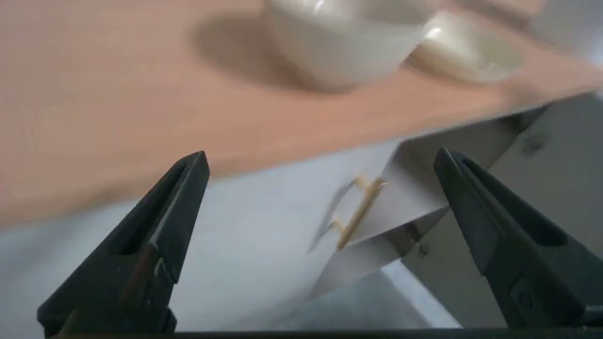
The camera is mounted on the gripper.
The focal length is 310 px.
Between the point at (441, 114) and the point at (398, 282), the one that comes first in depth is the point at (441, 114).
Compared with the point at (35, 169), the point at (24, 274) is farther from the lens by 0.05 m.
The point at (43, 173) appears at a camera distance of 0.16 m.
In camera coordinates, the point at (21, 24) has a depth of 0.22 m.
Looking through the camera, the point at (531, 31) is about 0.53 m away.
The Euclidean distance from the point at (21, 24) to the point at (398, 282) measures 1.12 m.
